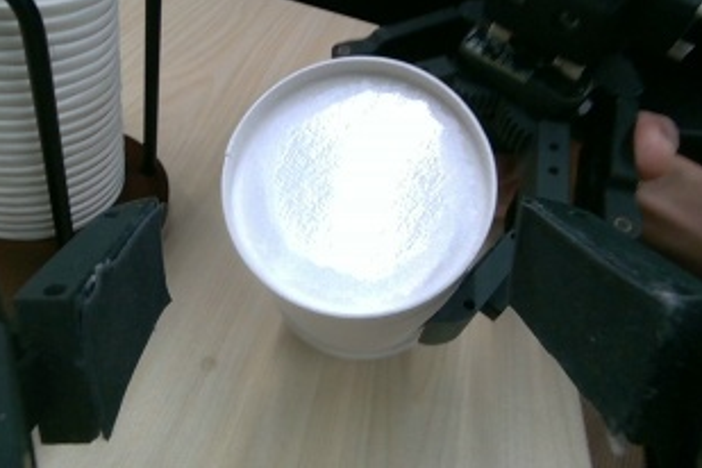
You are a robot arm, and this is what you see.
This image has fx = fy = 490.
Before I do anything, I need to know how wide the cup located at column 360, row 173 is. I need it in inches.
About 2.1 inches.

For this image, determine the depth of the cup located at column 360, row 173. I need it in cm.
About 9.8 centimetres.

